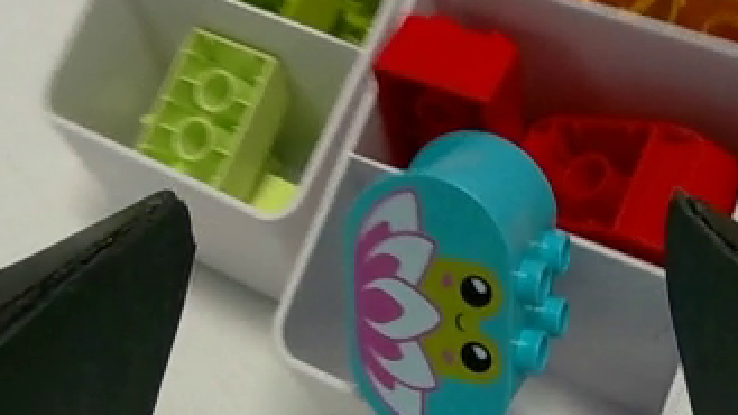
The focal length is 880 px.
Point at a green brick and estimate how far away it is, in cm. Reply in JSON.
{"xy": [220, 106], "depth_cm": 27.3}
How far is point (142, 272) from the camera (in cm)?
12.9
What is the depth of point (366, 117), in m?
0.223
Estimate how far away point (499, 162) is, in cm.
19.1
